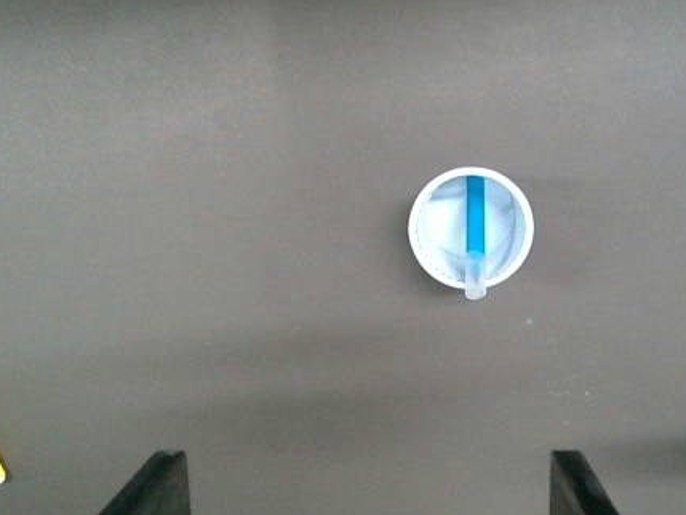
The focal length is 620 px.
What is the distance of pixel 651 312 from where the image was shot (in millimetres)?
530

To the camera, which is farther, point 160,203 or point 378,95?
point 160,203

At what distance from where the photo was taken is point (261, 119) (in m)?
0.559

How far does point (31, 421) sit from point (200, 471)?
0.182m

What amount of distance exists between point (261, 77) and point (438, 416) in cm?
35.1

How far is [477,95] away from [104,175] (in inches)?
13.74

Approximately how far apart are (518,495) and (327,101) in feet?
1.348

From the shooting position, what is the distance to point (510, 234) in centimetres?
50.8

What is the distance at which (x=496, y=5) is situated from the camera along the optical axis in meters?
0.508

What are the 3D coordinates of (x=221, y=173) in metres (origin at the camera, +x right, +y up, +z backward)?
(-0.109, 0.077, -0.575)

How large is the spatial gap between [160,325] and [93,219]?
0.118m

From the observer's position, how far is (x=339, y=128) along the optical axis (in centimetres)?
54.9

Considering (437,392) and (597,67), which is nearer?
(597,67)

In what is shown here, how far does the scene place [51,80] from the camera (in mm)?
587

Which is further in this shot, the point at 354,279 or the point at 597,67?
the point at 354,279

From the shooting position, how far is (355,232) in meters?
0.563

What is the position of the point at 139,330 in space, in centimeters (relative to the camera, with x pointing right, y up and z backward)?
(-19.5, -7.0, -61.8)

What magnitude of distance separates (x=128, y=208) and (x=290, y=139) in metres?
0.168

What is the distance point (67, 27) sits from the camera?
1.887 feet

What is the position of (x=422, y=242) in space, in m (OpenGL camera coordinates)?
(0.063, 0.012, -0.477)

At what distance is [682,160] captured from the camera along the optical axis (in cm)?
50.3
